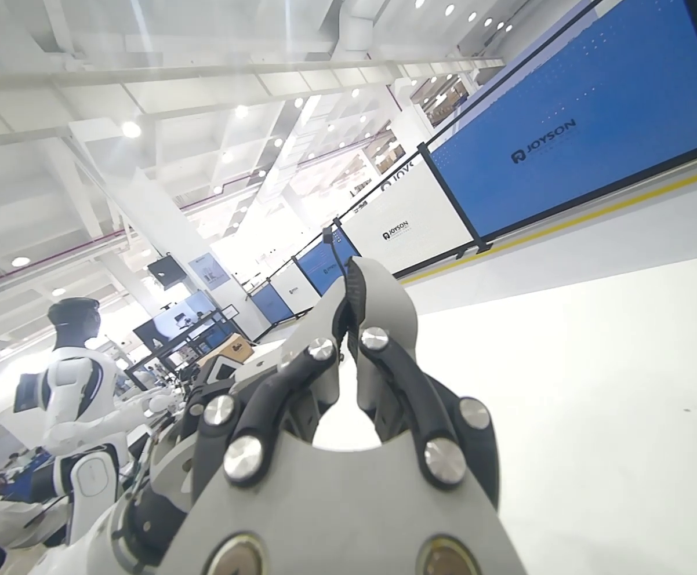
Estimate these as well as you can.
- Camera distance of the spot at pixel (125, 14)? Tell me briefly.
- The spot at pixel (125, 14) sits about 2.43 m away.
- Camera distance of the spot at pixel (219, 91)? Tell me briefly.
- The spot at pixel (219, 91) sits about 3.36 m away.
- Camera distance of the spot at pixel (607, 18)? Tell me briefly.
- The spot at pixel (607, 18) sits about 1.26 m away.
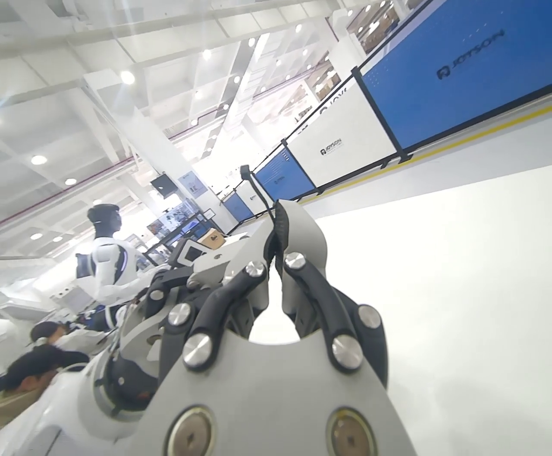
- Camera distance of the spot at pixel (168, 101)? Tell me briefly.
- The spot at pixel (168, 101) sits about 3.90 m away.
- Camera distance of the spot at pixel (111, 195)? Tell me briefly.
- The spot at pixel (111, 195) sits about 4.56 m away.
- Camera distance of the spot at pixel (183, 167)? Tell me briefly.
- The spot at pixel (183, 167) sits about 3.50 m away.
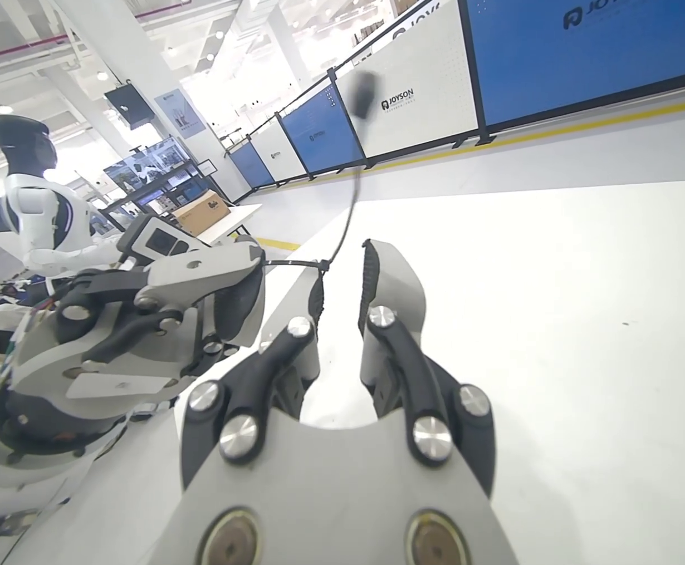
- Camera distance of the spot at pixel (593, 15)? Tell me briefly.
- The spot at pixel (593, 15) sits about 1.21 m away.
- Camera distance of the spot at pixel (512, 131)? Tell me briefly.
- The spot at pixel (512, 131) sits about 1.90 m away.
- Camera distance of the spot at pixel (241, 399)? Tell me briefly.
- The spot at pixel (241, 399) sits about 0.07 m away.
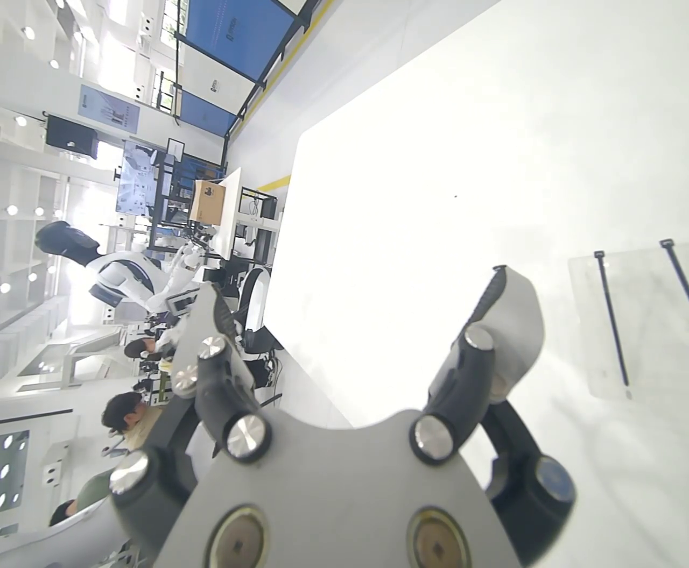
- Camera distance of the spot at pixel (375, 72)? Tell me briefly.
- The spot at pixel (375, 72) sits about 1.58 m away.
- Camera distance of the spot at pixel (563, 336)? Tell me briefly.
- The spot at pixel (563, 336) sits about 0.20 m away.
- Camera distance of the spot at pixel (270, 97)? Tell me briefly.
- The spot at pixel (270, 97) sits about 3.15 m away.
